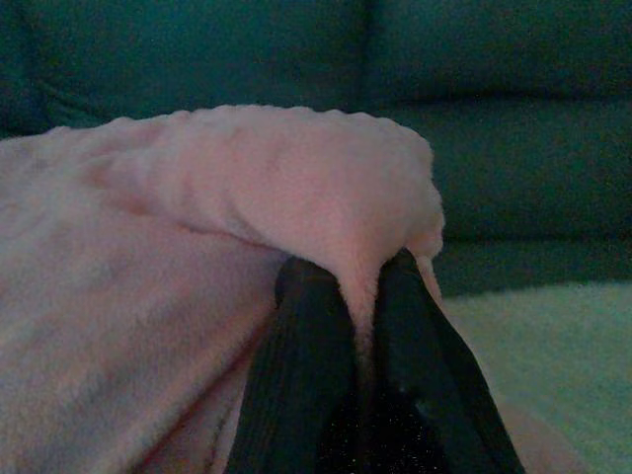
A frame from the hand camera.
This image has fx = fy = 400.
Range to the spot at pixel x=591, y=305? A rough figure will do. About 43 cm.
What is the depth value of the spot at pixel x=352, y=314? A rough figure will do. About 7 cm.
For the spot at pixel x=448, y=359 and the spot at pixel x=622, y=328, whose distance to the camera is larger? The spot at pixel x=622, y=328.
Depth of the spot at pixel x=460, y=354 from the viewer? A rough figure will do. About 6 cm.
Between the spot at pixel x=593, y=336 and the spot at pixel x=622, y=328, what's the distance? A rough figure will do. About 3 cm.
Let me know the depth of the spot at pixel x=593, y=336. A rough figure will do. About 40 cm.
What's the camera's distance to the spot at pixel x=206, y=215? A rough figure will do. About 10 cm.
